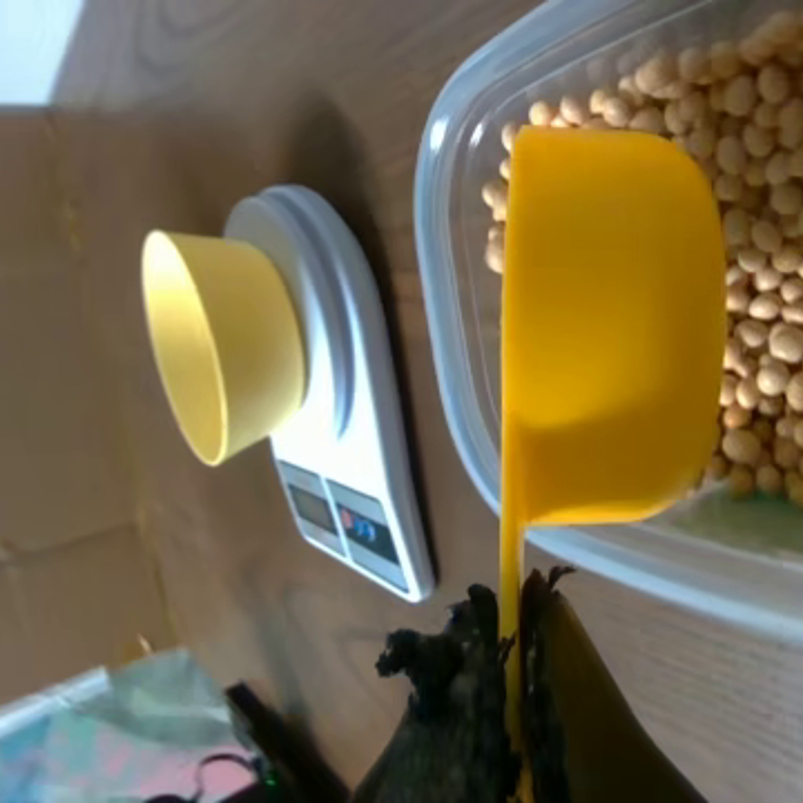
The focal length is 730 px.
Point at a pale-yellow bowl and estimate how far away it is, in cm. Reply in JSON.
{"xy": [226, 342], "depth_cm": 32.0}
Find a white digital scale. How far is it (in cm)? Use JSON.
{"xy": [342, 447], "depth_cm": 38.3}
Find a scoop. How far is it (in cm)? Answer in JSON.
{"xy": [614, 275], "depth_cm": 9.6}
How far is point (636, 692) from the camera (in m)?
0.276
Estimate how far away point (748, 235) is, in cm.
14.6
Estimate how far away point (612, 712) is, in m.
0.066
